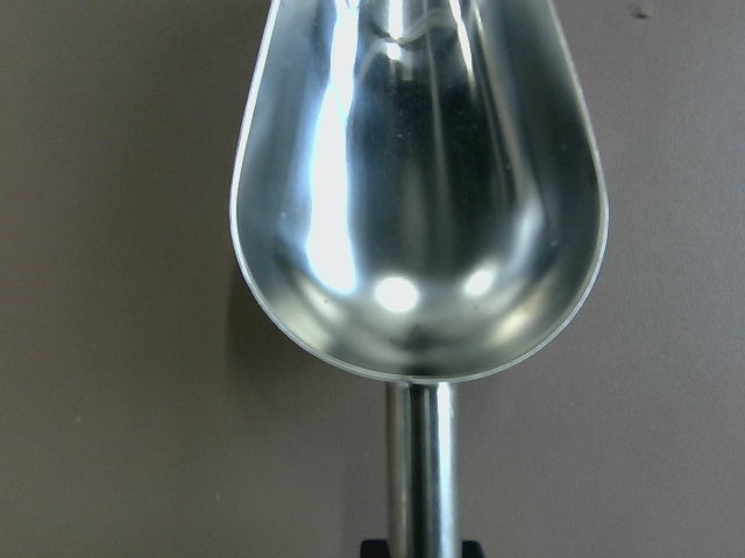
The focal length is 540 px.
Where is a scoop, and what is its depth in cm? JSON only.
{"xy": [420, 206], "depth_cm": 14.7}
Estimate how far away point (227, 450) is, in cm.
17.9
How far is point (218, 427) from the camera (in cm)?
17.9
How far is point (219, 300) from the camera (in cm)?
18.0
